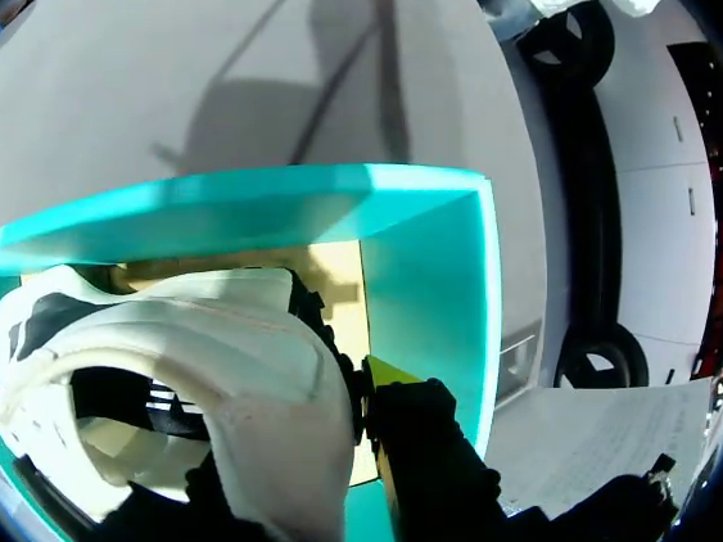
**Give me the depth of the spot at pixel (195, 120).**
~16.8 centimetres

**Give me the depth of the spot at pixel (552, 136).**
~147.1 centimetres

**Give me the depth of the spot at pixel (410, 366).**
~16.4 centimetres

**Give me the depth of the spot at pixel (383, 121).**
~22.5 centimetres

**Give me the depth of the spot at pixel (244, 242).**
~14.7 centimetres

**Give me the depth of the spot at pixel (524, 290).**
~31.1 centimetres

